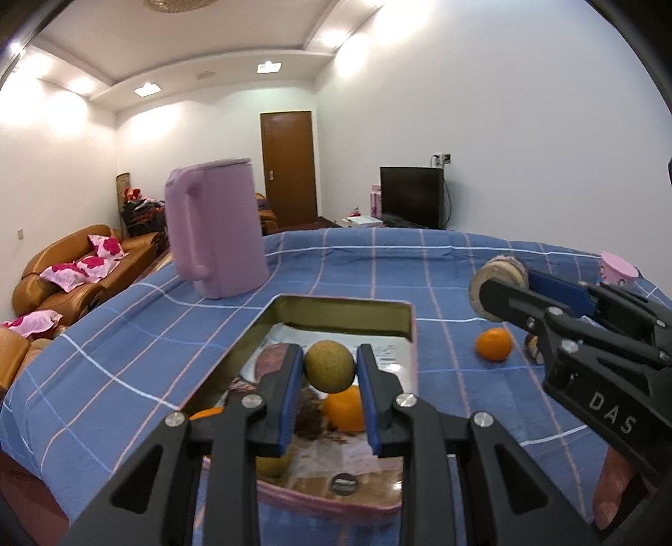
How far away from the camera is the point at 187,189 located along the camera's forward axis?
0.292 meters

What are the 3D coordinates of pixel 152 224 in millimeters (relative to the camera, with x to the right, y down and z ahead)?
(-2592, -918, 3064)

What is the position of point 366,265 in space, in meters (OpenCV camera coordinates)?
(0.065, -0.037, 0.435)

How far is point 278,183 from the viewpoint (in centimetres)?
409.1

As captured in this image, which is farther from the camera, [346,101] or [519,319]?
[346,101]

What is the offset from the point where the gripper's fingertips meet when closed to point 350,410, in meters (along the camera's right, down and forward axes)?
(0.015, 0.049, 0.030)

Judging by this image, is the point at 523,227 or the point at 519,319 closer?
the point at 519,319

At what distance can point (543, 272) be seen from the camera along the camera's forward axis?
114mm

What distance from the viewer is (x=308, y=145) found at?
3993mm

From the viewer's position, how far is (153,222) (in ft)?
10.039

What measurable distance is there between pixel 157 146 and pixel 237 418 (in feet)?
15.545

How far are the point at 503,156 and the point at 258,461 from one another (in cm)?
159.8

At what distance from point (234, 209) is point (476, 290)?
1.128 ft

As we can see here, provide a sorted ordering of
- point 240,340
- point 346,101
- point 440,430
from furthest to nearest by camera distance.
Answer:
point 346,101
point 240,340
point 440,430

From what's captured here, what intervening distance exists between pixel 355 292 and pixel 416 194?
1.601 metres

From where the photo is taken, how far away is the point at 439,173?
142.2 cm

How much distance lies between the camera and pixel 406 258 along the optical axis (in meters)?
0.426

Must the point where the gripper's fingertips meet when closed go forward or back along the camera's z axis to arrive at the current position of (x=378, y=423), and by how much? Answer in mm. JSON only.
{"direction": "back", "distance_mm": 59}

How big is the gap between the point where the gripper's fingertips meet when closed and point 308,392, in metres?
0.054

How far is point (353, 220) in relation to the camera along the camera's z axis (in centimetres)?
228.9

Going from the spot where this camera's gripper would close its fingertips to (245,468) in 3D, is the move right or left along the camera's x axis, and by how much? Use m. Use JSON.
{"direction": "left", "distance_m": 0.021}

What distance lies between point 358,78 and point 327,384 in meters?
3.209

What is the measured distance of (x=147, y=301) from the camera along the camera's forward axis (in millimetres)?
340

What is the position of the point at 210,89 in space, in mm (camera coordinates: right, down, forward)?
(-1970, -3302, 3002)

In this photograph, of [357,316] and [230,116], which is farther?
[230,116]

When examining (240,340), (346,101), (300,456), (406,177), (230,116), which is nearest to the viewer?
(300,456)

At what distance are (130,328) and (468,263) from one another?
1.797ft
